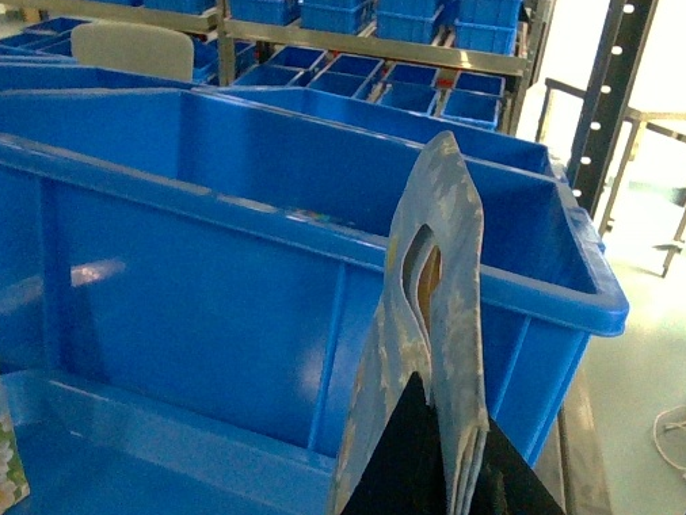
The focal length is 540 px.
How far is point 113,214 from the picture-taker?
320 mm

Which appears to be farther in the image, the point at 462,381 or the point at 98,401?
the point at 98,401

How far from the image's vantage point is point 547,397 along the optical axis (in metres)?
0.281

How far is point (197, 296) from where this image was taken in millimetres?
322

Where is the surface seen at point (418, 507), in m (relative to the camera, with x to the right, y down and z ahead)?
(0.009, 0.030, 0.065)

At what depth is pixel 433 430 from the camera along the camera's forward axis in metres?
0.077

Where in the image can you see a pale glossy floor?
[674,335]

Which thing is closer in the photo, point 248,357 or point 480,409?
point 480,409

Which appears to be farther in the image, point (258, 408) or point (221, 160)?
point (221, 160)

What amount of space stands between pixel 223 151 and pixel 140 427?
394mm

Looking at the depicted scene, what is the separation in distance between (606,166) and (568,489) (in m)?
0.480

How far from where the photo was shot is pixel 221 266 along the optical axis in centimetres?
30.8

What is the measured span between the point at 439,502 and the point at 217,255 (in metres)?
0.252

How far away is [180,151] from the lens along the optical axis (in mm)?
684

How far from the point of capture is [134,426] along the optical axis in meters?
0.356

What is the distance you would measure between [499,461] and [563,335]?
21.5 cm

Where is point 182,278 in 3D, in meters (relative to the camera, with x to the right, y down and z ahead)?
(-0.091, 0.012, 0.321)

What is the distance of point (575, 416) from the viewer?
451 mm
